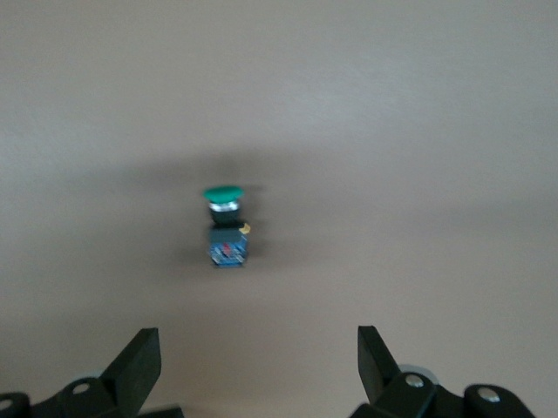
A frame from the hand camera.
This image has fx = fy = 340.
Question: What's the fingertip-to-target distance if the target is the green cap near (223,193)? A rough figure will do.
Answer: I estimate 19 cm.

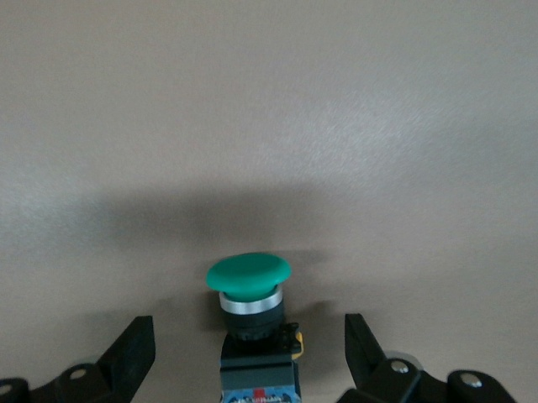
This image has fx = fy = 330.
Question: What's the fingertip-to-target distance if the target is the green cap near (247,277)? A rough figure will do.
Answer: I estimate 3 cm.

